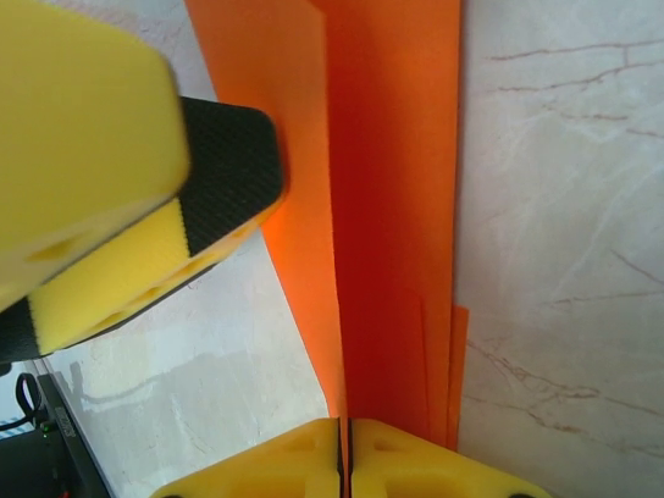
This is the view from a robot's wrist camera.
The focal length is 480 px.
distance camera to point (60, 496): 0.34 metres.
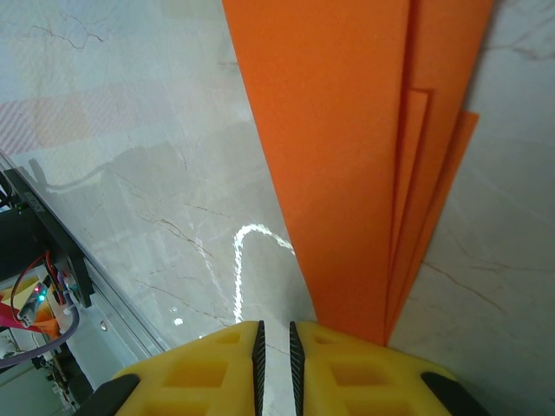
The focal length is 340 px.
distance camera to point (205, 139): 0.09 metres.
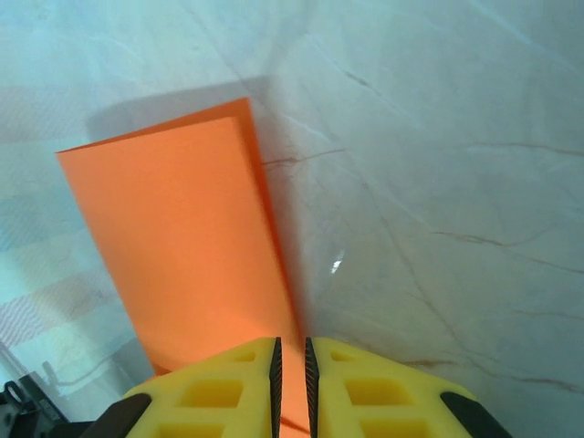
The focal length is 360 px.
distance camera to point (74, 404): 0.33 metres.
